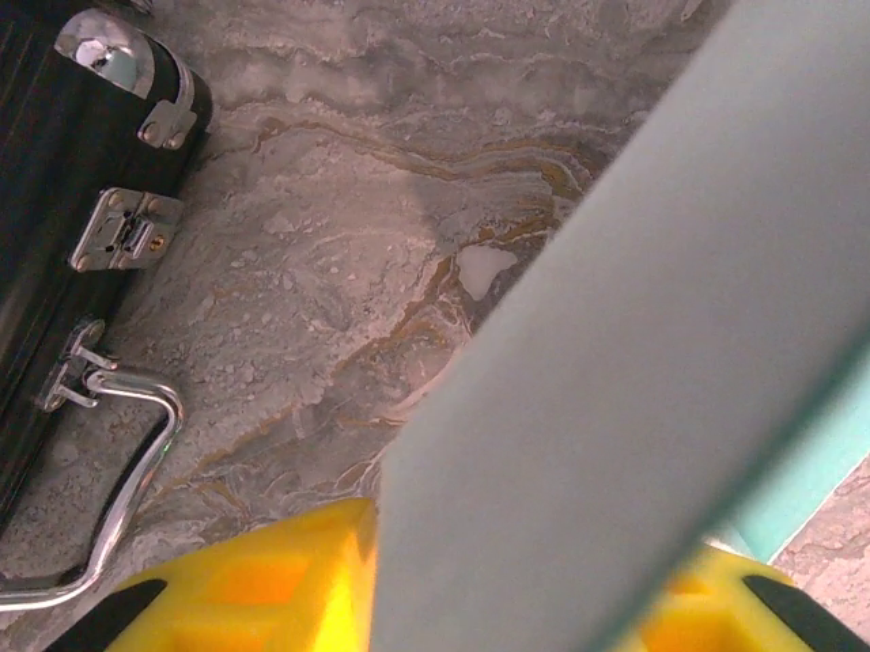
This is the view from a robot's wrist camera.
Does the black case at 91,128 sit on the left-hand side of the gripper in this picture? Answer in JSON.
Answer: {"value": true}
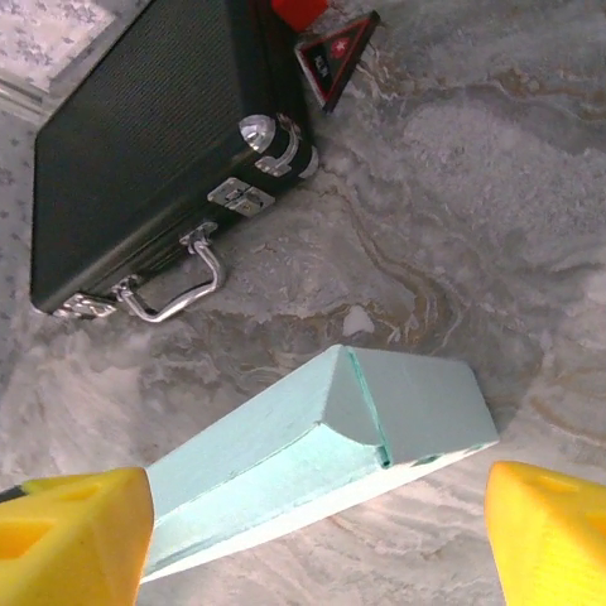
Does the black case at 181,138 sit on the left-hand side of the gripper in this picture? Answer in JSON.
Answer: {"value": true}
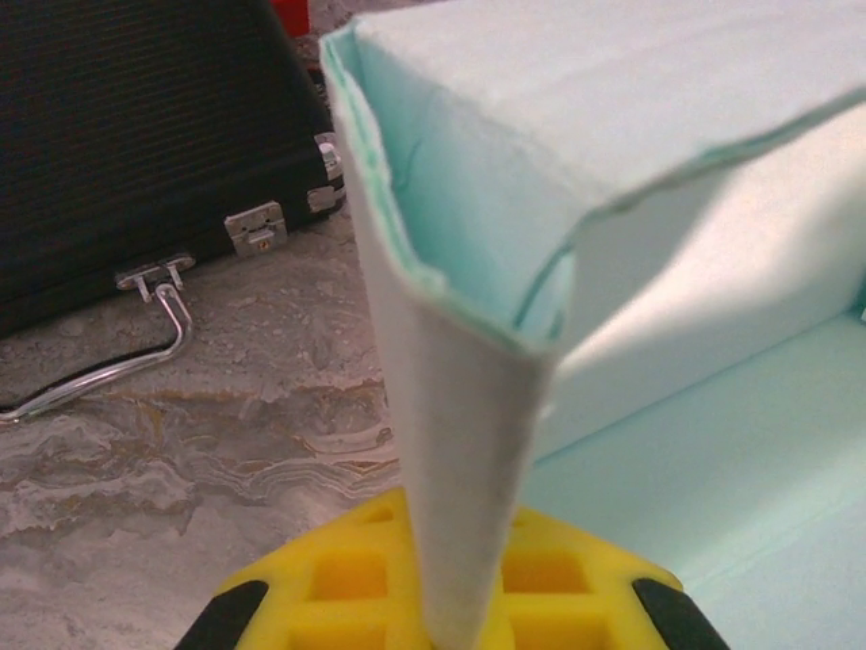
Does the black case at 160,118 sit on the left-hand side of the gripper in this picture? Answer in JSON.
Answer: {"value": true}
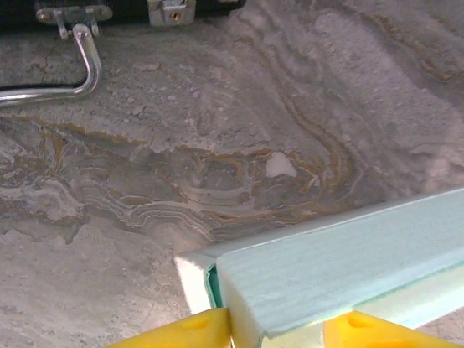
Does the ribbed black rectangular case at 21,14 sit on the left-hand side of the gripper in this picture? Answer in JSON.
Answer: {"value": true}
